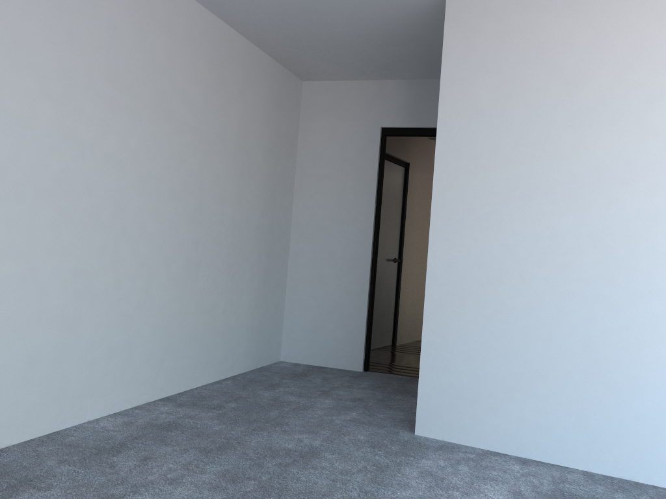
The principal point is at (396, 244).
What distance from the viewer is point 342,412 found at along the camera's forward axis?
3524mm

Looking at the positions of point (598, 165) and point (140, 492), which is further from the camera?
point (598, 165)

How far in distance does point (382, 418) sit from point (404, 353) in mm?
2522

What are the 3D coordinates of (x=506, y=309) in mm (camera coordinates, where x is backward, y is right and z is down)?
(-3005, 583, 346)

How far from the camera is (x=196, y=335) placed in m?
3.84

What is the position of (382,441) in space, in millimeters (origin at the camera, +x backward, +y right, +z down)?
(-3013, -71, 1042)

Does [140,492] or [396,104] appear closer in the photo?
[140,492]

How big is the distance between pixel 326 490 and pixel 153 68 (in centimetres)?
249

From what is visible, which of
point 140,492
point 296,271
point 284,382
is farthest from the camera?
point 296,271

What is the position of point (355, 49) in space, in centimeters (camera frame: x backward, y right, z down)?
(-425, -30, -144)

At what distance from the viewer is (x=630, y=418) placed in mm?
2725

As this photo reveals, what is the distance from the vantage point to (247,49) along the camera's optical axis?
4.22 m

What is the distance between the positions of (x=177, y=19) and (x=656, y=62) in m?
2.71

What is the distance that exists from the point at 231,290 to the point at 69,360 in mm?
1455

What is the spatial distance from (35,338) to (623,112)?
300cm

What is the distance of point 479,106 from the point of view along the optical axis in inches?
123

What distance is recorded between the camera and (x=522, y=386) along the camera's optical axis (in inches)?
116

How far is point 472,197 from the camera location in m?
3.12

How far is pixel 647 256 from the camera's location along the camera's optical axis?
273cm

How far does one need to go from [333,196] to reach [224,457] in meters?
2.77

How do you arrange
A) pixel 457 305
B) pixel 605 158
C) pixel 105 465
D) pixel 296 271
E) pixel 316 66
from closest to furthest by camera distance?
pixel 105 465 → pixel 605 158 → pixel 457 305 → pixel 316 66 → pixel 296 271

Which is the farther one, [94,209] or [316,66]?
[316,66]

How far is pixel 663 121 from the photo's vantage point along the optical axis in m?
2.74
